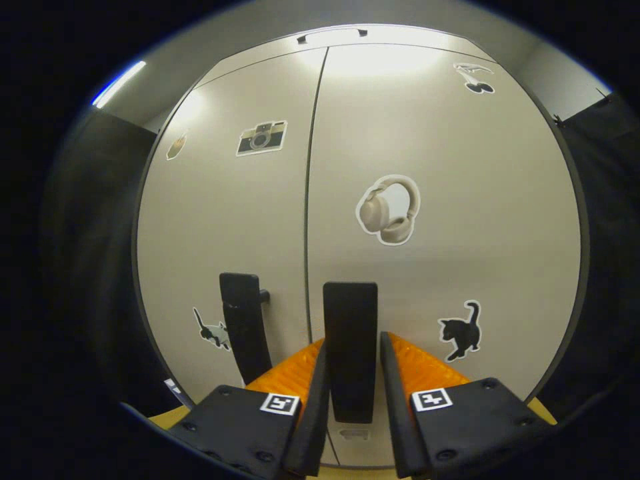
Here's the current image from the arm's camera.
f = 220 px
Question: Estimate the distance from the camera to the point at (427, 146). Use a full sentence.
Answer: The range from the camera to the point at (427, 146) is 142 mm.

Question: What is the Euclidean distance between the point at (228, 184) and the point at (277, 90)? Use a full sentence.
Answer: The Euclidean distance from the point at (228, 184) to the point at (277, 90) measures 136 mm.

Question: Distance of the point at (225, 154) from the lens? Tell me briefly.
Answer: The point at (225, 154) sits 193 mm from the camera.

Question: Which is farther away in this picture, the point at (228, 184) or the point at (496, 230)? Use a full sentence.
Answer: Of the point at (228, 184) and the point at (496, 230), the one farther from the camera is the point at (228, 184).

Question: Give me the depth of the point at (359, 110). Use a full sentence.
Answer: The point at (359, 110) lies at roughly 159 mm from the camera.

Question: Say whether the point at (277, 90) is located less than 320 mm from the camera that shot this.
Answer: Yes.

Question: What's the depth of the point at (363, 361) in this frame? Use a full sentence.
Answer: The range from the camera to the point at (363, 361) is 114 mm.

